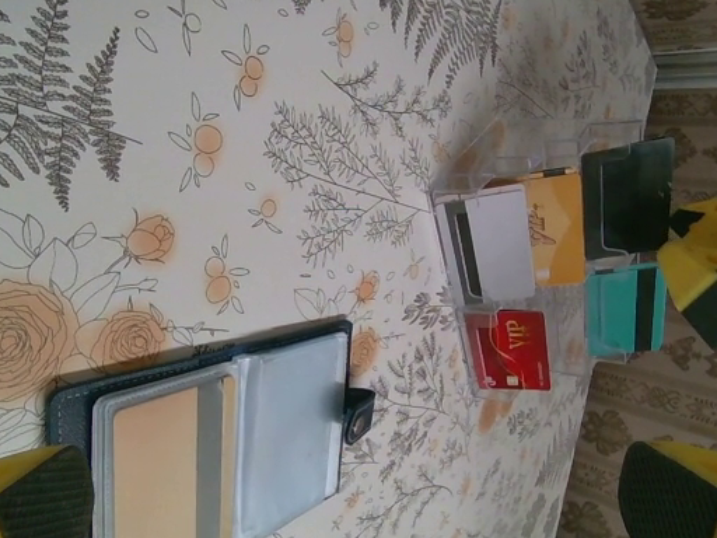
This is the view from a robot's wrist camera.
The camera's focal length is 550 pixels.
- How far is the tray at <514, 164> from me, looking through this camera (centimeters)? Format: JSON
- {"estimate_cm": 34.1}
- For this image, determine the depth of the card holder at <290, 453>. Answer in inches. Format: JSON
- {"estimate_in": 10.5}
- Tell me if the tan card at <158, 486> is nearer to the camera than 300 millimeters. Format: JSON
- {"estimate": true}
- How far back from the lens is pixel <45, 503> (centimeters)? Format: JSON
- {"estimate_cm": 8.0}
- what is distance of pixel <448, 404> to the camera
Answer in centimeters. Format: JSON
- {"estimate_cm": 42.1}
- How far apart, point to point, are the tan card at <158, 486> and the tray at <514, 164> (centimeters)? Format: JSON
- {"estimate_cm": 26.5}
